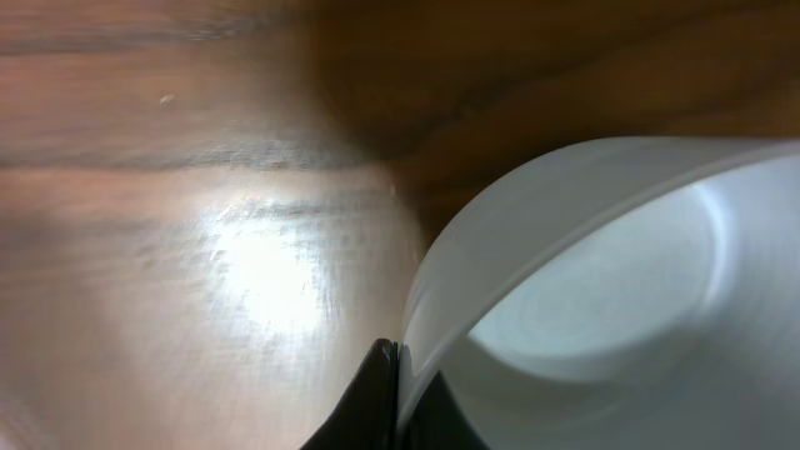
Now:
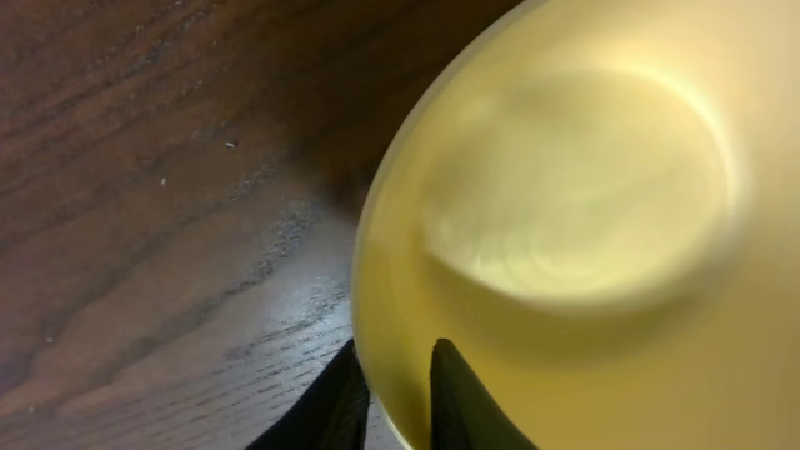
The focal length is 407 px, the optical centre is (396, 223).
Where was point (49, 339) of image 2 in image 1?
[462, 110]
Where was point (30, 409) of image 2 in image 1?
[385, 190]
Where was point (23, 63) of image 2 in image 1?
out of view
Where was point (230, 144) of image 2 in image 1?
out of view
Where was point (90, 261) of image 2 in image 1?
[571, 28]
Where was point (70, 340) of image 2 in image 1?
[484, 119]
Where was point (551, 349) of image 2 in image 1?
out of view
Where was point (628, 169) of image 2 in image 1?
out of view
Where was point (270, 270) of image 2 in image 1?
[728, 100]
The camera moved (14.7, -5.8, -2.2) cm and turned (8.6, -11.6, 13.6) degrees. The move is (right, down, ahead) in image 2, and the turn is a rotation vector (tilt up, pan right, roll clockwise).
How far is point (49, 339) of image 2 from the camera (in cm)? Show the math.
In image 1: (462, 110)
Lens distortion: small
Corrected for the turn = (462, 110) rotated by (-8.6, 11.6, -13.6) degrees = (524, 147)
Shift in x = 524 − 49 = 475 px
Pixels from centre = 524 − 396 = 128 px
Depth = (focal length × move right − pixels from centre × move ahead) ÷ shift = (407 × 14.7 − 128 × (-2.2)) ÷ 475 = (5982.9 − (-281.6)) ÷ 475 = 6264.5 ÷ 475 = 13.2 cm
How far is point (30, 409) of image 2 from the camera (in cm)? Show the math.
In image 1: (385, 190)
Lens distortion: small
Corrected for the turn = (385, 190) rotated by (-8.6, 11.6, -13.6) degrees = (467, 244)
Shift in x = 467 − 30 = 437 px
Pixels from centre = 467 − 396 = 71 px
Depth = (focal length × move right − pixels from centre × move ahead) ÷ shift = (407 × 14.7 − 71 × (-2.2)) ÷ 437 = (5982.9 − (-156.2)) ÷ 437 = 6139.1 ÷ 437 = 14.0 cm
